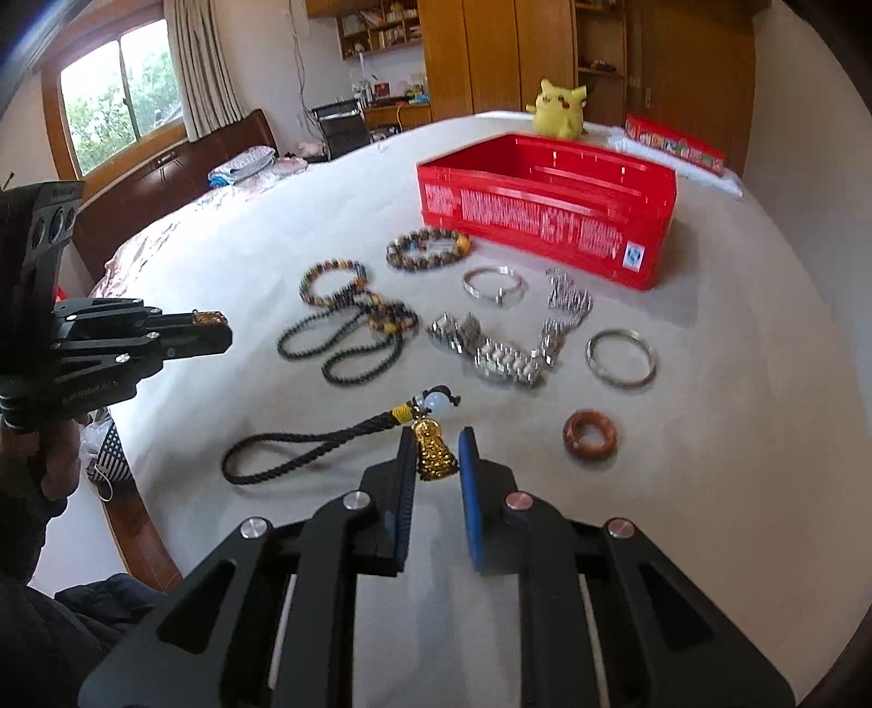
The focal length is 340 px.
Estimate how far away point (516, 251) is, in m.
0.291
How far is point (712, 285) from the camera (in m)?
0.241
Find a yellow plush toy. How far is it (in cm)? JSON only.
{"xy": [558, 116], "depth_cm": 59.8}
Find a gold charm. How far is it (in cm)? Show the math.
Pixel: (437, 463)
Opposite edges: (429, 418), (439, 479)
Size in the image = sqrt((439 - 429)^2 + (479 - 418)^2) = 62 px
Real size ≈ 2.2 cm
Distance from the camera = focal length * real size / size in the image = 340 * 2.2 / 62 = 12.1 cm
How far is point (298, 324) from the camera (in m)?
0.241
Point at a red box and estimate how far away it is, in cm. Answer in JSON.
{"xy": [579, 205], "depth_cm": 22.7}
